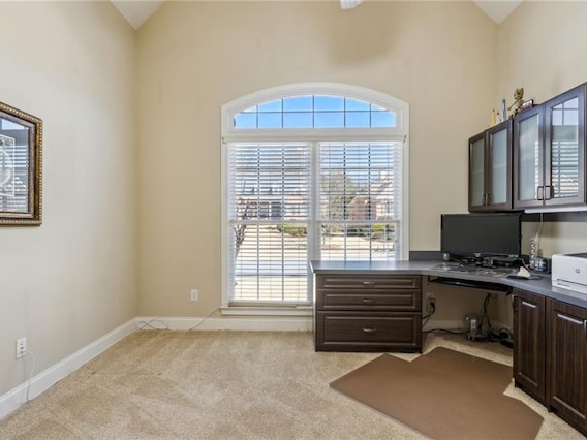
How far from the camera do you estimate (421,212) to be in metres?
3.48

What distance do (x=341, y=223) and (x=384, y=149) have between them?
964mm

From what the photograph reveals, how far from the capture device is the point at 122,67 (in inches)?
130

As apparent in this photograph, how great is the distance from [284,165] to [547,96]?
2501mm

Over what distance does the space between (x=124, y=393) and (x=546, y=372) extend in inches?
113

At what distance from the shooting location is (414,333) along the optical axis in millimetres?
2899

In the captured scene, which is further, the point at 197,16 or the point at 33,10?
the point at 197,16

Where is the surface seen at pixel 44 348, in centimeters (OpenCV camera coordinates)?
(-183, 95, 233)

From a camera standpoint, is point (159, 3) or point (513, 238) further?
point (159, 3)

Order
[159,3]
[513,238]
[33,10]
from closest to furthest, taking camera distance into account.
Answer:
[33,10]
[513,238]
[159,3]

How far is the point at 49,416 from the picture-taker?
2013 mm

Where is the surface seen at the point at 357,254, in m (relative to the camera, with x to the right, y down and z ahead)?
(0.72, 0.39, 3.57)

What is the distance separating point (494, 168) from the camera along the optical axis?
2.98 m

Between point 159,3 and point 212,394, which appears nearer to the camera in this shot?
point 212,394

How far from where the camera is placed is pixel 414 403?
2123 millimetres

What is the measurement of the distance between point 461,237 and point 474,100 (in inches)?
59.6

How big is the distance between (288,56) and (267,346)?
3094 mm

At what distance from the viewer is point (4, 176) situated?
2.02 metres

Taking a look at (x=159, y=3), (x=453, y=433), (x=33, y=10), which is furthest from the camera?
(x=159, y=3)

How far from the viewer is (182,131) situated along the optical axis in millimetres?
3548

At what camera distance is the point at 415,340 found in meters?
2.90

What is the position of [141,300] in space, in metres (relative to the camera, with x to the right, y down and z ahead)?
(-1.74, 0.91, 3.60)

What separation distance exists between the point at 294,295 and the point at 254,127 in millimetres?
1960
